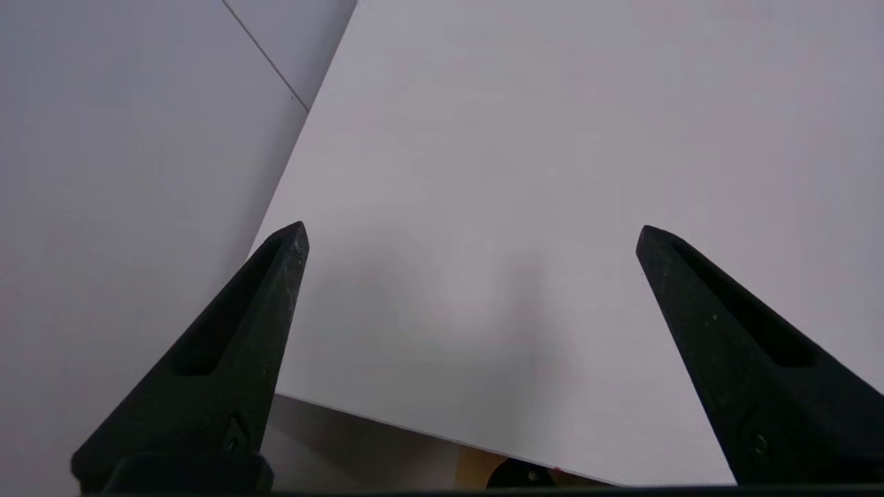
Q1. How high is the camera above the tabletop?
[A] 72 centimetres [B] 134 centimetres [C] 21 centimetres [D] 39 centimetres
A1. C

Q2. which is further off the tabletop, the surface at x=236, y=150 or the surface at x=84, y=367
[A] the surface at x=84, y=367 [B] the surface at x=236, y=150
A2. A

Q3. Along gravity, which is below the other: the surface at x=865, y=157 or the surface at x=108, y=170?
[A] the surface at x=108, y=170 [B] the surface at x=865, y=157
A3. B

